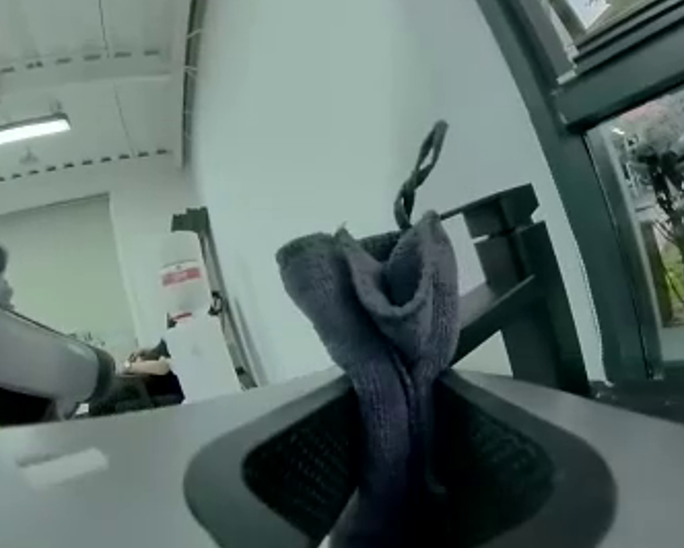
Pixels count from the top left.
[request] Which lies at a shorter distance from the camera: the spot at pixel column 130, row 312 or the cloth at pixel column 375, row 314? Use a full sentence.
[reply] For the spot at pixel column 130, row 312 versus the cloth at pixel column 375, row 314, closer to the camera is the cloth at pixel column 375, row 314.
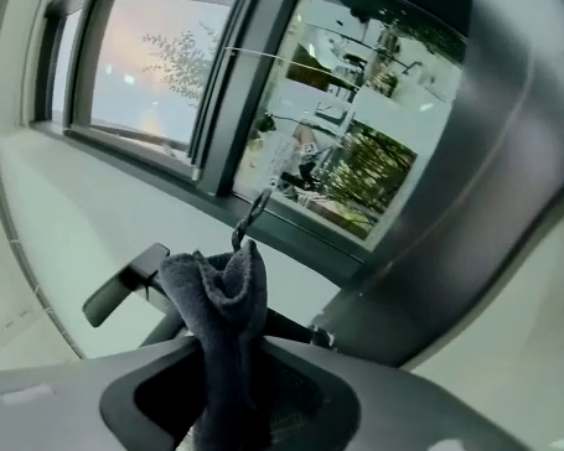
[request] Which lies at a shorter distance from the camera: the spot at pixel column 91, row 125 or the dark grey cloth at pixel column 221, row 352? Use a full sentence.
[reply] For the spot at pixel column 91, row 125 versus the dark grey cloth at pixel column 221, row 352, closer to the camera is the dark grey cloth at pixel column 221, row 352.
